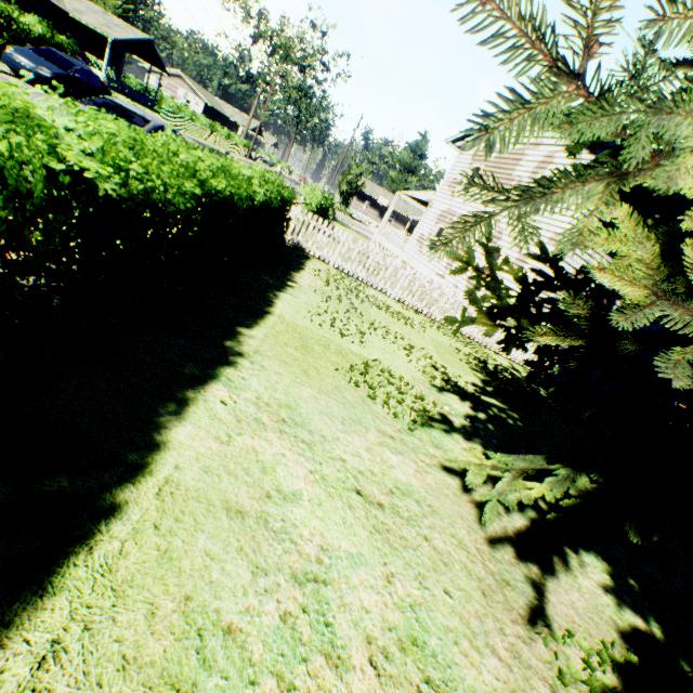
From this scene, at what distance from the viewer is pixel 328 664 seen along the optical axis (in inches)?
79.5

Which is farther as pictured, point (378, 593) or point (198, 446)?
point (198, 446)

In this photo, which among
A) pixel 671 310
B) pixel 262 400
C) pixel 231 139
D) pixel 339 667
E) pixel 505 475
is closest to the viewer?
pixel 339 667

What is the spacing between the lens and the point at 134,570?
196 cm

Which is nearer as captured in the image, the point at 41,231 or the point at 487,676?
the point at 41,231

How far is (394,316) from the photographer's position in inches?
407

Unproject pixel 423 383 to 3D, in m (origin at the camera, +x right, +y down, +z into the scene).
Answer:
(1.51, 0.73, 6.76)

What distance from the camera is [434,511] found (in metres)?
3.65

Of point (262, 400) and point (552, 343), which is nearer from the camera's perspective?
point (552, 343)

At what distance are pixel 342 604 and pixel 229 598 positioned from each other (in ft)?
2.55

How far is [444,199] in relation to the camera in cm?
2058

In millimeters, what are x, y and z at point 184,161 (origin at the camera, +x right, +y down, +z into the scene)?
(-1878, -2142, 4020)

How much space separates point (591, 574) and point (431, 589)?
2601mm

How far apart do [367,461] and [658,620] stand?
3755mm

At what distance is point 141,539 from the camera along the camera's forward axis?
2102 millimetres

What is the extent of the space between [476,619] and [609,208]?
10.4ft

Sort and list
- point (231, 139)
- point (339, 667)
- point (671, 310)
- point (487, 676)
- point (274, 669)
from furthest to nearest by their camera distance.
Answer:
point (231, 139), point (487, 676), point (671, 310), point (339, 667), point (274, 669)

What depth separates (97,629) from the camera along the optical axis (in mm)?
1682

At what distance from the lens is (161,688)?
1.62 m

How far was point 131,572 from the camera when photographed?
194 cm

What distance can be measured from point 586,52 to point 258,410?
359cm

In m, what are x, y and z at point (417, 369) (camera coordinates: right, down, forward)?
(1.49, 0.49, 7.29)

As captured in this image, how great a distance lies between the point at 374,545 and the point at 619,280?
2663mm
